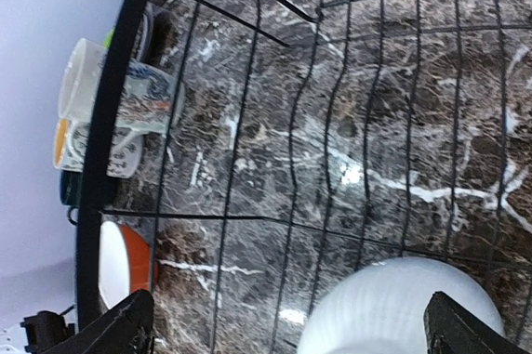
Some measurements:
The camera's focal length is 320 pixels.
Question: If air were blown at the cup near (71,138) from the outside inward toward the photo's middle, which way would the cup near (71,138) be pushed, right or left?
Answer: right

Question: Which way should the white bowl near (365,329) slide to get farther from the centre of the photo, right or left?
Answer: right

Question: If this image were displayed mirrored, would the part of the white bowl near (365,329) show up on the left or right half?
Answer: left

